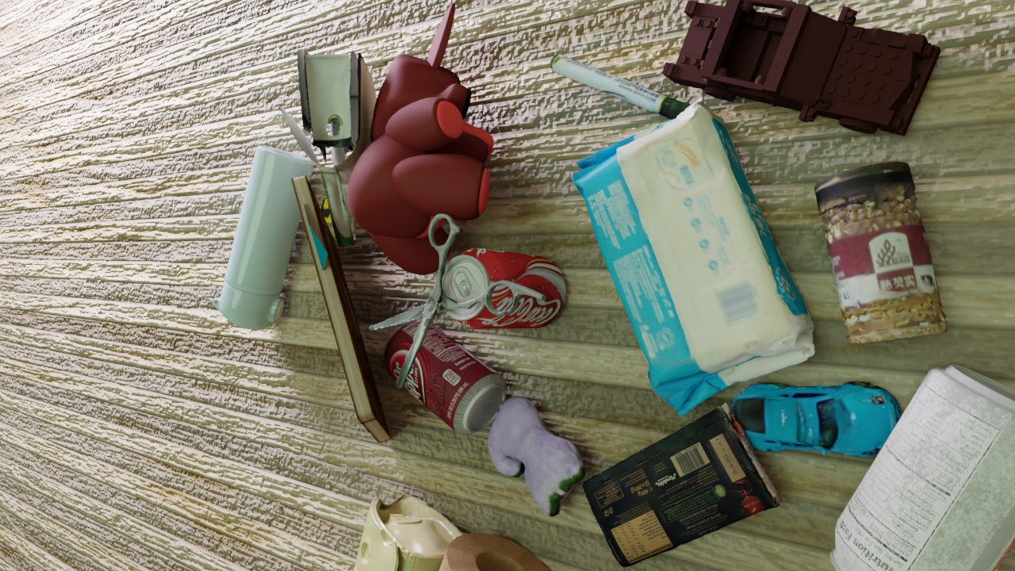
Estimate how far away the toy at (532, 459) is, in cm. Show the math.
Edge pixels: (495, 417), (569, 490)
Real size: about 8.9 cm
Apparent size = sqrt((569 - 495)^2 + (490 - 417)^2) = 104 px
Focal length: about 730 px
Distance from the camera = focal length * real size / apparent size = 730 * 8.9 / 104 = 62.5 cm
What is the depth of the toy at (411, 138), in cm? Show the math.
Edge pixels: (454, 6), (374, 242)
Real size: about 22.2 cm
Apparent size = sqrt((454 - 374)^2 + (242 - 6)^2) = 249 px
Distance from the camera = focal length * real size / apparent size = 730 * 22.2 / 249 = 65.1 cm
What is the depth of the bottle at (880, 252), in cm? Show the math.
Edge pixels: (858, 167), (898, 339)
Real size: about 11.0 cm
Apparent size = sqrt((898 - 858)^2 + (339 - 167)^2) = 177 px
Distance from the camera = focal length * real size / apparent size = 730 * 11.0 / 177 = 45.4 cm
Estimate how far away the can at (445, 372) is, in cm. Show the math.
Edge pixels: (390, 338), (495, 416)
Real size: about 11.9 cm
Apparent size = sqrt((495 - 390)^2 + (416 - 338)^2) = 131 px
Distance from the camera = focal length * real size / apparent size = 730 * 11.9 / 131 = 66.3 cm
